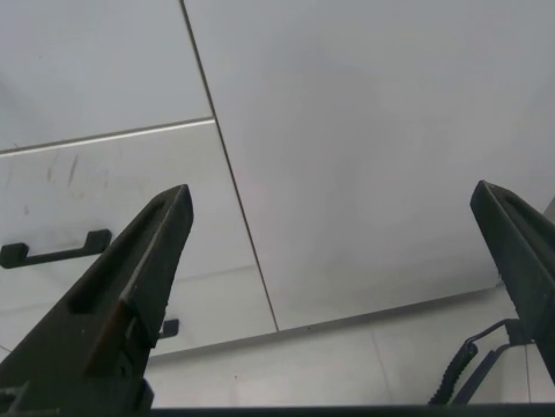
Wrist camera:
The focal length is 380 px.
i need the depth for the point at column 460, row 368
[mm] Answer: 659 millimetres
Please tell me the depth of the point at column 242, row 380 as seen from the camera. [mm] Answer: 692 millimetres
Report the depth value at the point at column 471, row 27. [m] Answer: 0.276 metres
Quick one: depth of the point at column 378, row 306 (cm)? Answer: 63.0 centimetres
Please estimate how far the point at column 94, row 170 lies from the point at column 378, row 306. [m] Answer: 0.485 metres
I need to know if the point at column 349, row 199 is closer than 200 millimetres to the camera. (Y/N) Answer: N
